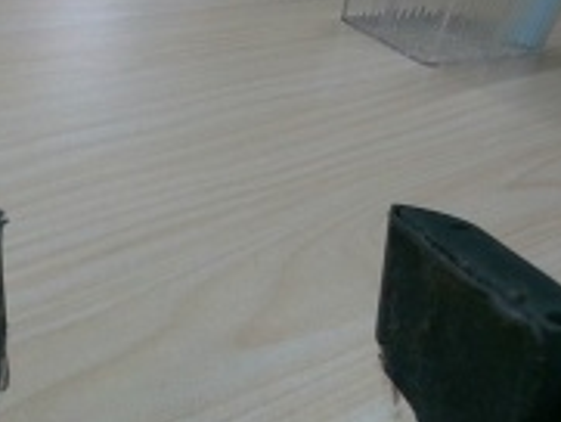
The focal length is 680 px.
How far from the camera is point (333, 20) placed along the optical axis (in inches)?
17.62

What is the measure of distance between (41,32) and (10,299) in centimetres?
21.0

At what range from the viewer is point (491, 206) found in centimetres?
28.5

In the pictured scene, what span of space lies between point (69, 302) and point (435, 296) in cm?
12.3

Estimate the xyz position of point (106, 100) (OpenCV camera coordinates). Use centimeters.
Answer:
(-7.8, -5.0, 29.3)

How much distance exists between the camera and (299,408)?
0.175 metres

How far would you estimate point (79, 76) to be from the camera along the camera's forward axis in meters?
0.308

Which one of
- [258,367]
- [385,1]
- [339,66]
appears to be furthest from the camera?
[385,1]

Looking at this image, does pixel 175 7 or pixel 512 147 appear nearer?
pixel 512 147

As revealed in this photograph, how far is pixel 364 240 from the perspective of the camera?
24.6cm

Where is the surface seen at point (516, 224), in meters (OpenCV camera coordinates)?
(0.086, 0.005, 0.277)

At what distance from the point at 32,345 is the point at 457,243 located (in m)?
0.120

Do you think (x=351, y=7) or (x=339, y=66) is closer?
(x=339, y=66)

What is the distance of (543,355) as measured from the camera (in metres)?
0.073

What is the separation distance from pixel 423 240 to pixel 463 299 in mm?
12

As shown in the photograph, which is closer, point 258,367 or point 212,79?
point 258,367

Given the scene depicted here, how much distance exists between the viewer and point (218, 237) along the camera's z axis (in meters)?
0.228

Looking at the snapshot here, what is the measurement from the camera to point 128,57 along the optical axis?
0.337 meters

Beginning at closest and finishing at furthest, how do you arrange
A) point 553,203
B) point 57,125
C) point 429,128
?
point 57,125 → point 553,203 → point 429,128

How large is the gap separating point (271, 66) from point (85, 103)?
0.114m

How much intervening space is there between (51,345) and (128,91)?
163mm

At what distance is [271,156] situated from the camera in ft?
0.923

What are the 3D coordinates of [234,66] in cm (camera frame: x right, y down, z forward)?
(-2.5, -7.5, 35.3)
